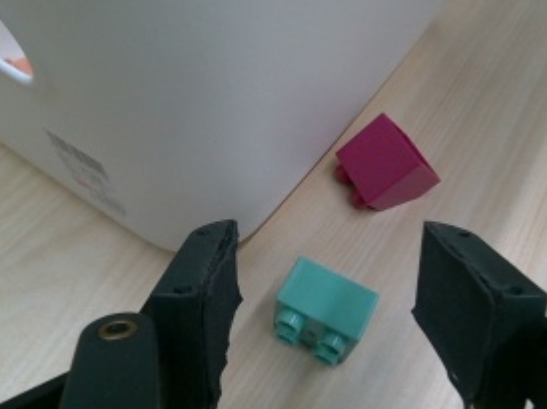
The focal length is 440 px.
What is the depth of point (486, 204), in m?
0.211
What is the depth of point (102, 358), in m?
0.063
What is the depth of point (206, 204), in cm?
14.2
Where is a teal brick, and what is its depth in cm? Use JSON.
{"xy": [326, 312], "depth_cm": 14.6}
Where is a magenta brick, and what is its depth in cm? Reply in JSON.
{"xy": [386, 164], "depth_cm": 18.9}
